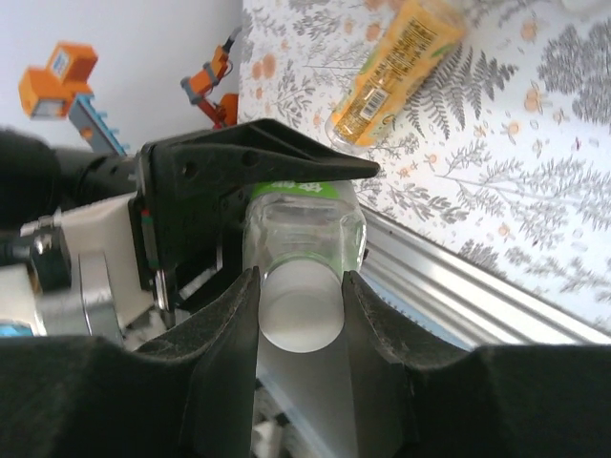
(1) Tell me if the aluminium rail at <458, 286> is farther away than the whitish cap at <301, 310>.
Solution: yes
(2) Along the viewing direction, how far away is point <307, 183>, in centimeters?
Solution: 19.5 centimeters
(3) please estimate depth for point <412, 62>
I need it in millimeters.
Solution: 357 millimeters
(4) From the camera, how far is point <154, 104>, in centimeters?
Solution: 70.5 centimeters
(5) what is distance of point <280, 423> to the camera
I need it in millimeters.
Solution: 784 millimeters
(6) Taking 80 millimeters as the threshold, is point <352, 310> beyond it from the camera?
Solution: yes
